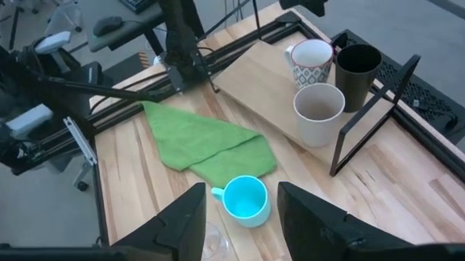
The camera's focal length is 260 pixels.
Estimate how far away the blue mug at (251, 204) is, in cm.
49.6
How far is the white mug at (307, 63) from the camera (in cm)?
52.0
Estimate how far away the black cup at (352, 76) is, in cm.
47.9
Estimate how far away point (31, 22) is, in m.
3.250
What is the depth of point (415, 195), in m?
0.499
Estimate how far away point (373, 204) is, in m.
0.512
